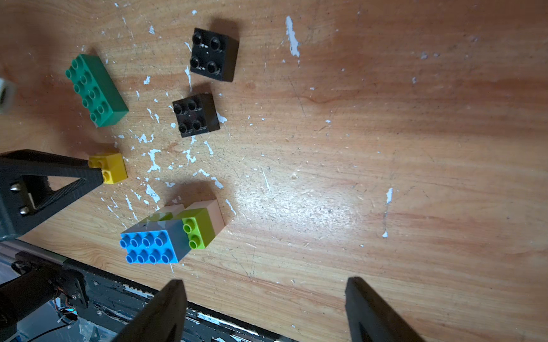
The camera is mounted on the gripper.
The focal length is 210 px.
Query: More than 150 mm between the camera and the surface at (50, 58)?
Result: yep
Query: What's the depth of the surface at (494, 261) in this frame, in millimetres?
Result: The depth of the surface at (494, 261) is 168 mm.
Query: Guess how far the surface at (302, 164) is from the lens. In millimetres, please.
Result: The surface at (302, 164) has a depth from the camera of 191 mm.
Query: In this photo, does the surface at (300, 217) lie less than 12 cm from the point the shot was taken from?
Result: nope
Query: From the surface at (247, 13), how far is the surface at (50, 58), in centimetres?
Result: The 3D distance between the surface at (247, 13) and the surface at (50, 58) comes to 26.9 cm.
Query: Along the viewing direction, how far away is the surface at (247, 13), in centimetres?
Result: The range from the camera to the surface at (247, 13) is 17.0 cm.
